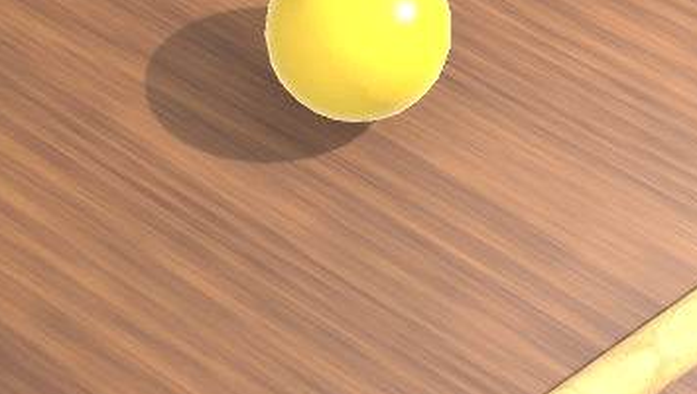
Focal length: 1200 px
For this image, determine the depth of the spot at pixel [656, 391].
About 52.0 centimetres

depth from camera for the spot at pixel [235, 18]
About 59.1 centimetres

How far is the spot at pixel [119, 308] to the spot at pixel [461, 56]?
About 21.4 centimetres

